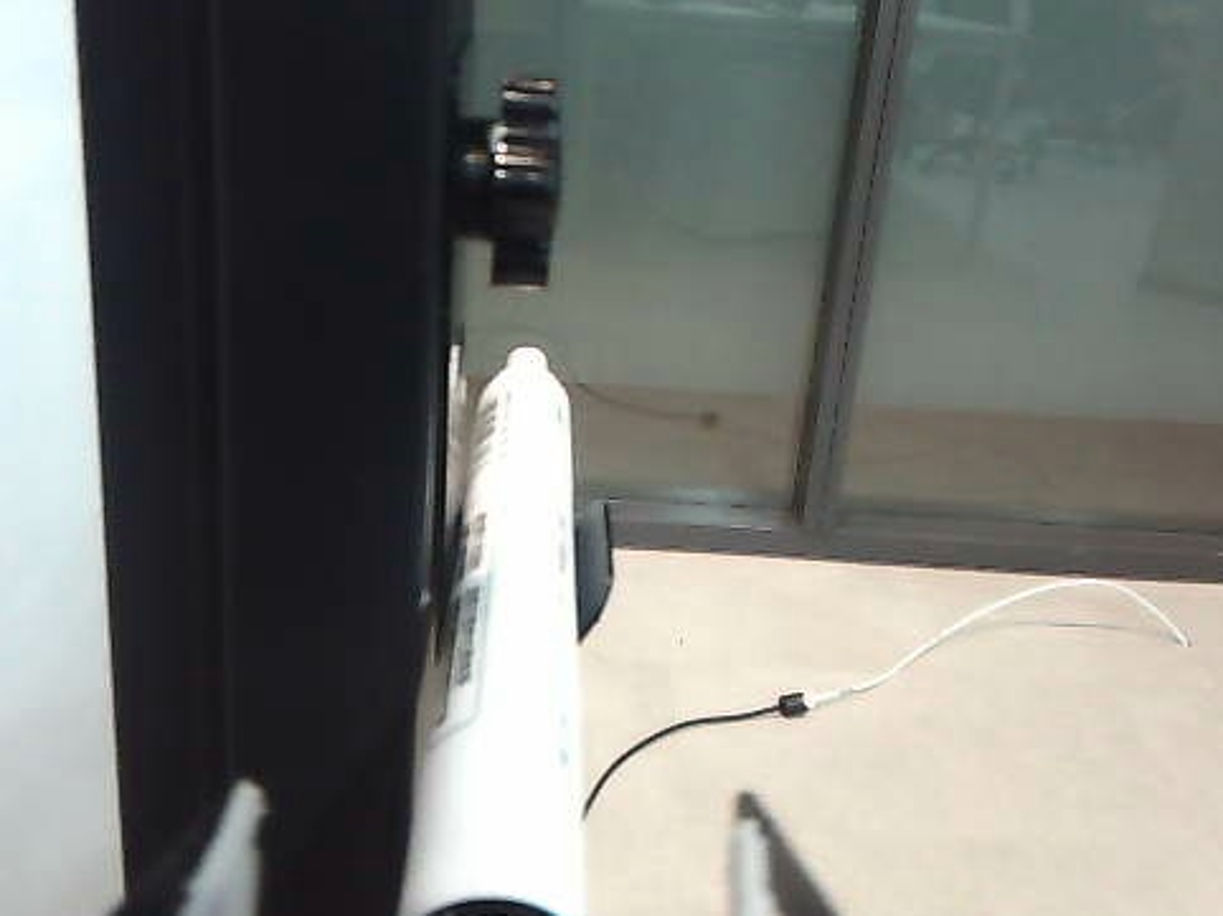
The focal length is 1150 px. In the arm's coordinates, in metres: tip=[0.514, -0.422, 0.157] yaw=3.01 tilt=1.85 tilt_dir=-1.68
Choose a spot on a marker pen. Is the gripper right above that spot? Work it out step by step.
Marker pen: pixel (498, 668)
Spot straight below the gripper: (494, 818)
Gap right in the picture: about -0.002 m
Gap up in the picture: about 0.019 m
Picture right, in the arm's axes = (cos(yaw), sin(yaw)) = (cos(3.01), sin(3.01)) = (-0.991, 0.131)
Picture up, in the arm's axes = (-sin(yaw), cos(yaw)) = (-0.131, -0.991)
Move = gap right * picture right + gap up * picture up = -0.002 * (-0.991, 0.131) + 0.019 * (-0.131, -0.991) = (-0.001, -0.019) m
Goal = tip + move = (0.514, -0.422) + (-0.001, -0.019) = (0.513, -0.441) m
Length of the move = sqrt((-0.001)^2 + (-0.019)^2) = 0.019 m
Lined up (within 0.02 m)? 0.019 < 0.02, so yes
